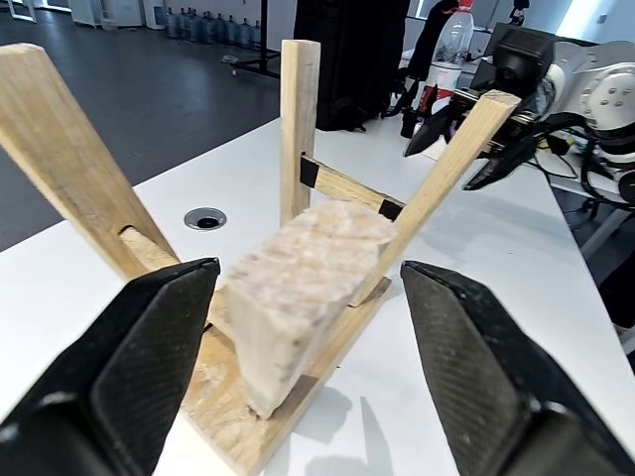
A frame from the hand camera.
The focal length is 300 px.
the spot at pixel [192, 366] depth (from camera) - 3.4 in
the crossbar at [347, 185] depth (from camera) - 10.4 in
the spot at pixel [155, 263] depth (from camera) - 6.1 in
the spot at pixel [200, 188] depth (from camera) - 19.2 in
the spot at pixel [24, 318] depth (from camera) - 10.7 in
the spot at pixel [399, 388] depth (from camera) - 11.1 in
